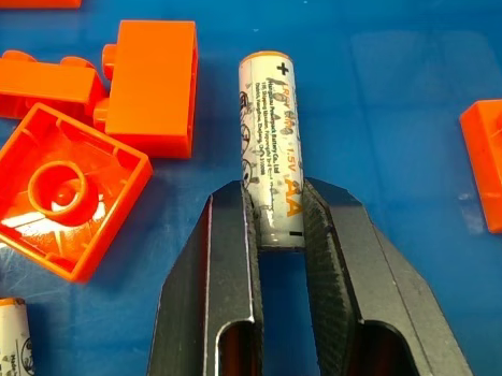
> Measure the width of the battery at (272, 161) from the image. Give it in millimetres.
14mm.
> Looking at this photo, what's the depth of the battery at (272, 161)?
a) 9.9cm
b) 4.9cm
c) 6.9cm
a
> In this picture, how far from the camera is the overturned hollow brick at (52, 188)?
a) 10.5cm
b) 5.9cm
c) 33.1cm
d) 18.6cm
a
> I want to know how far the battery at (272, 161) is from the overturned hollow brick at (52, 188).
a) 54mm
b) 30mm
a
